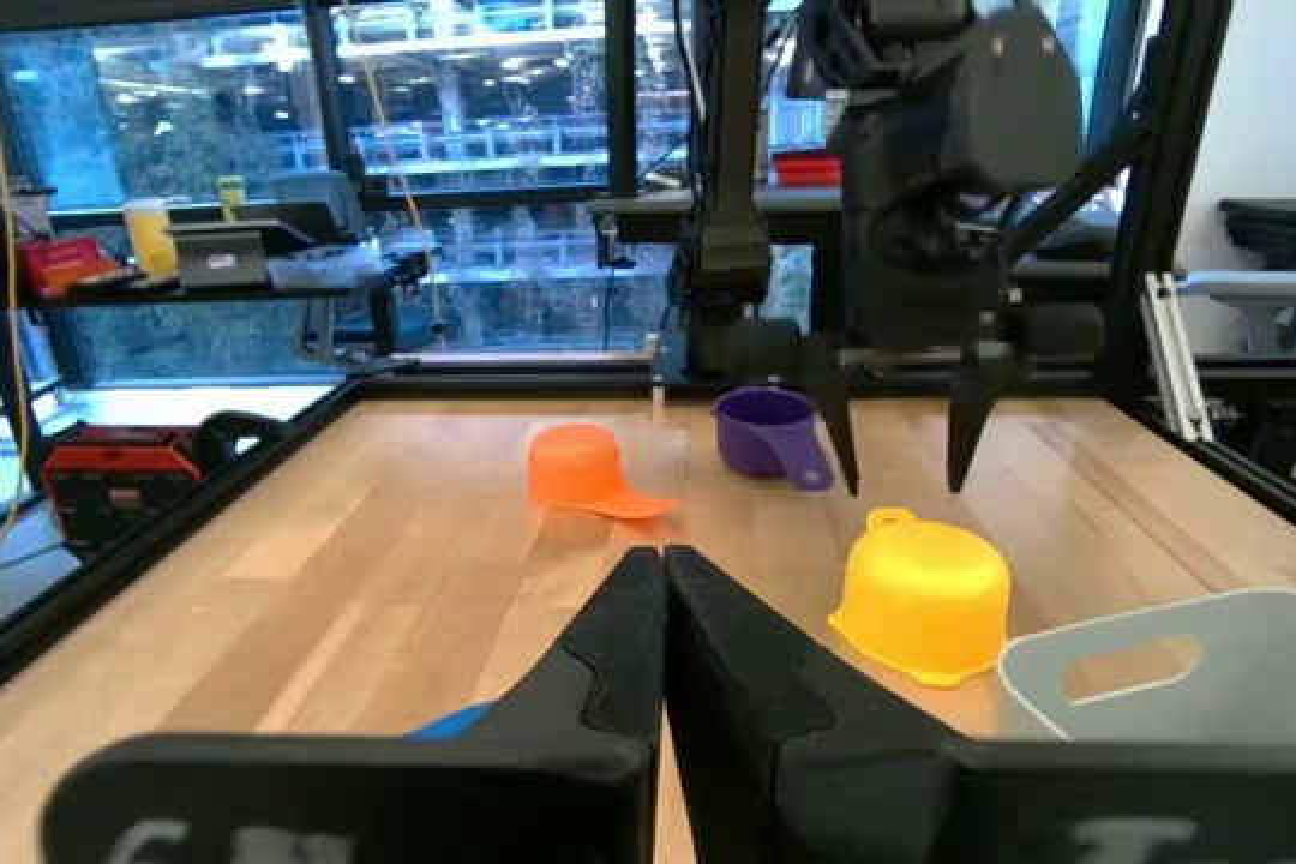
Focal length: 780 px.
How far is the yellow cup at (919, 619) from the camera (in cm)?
38.7
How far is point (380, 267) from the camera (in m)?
2.23
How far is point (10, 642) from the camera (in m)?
0.40
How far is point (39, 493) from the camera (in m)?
2.78
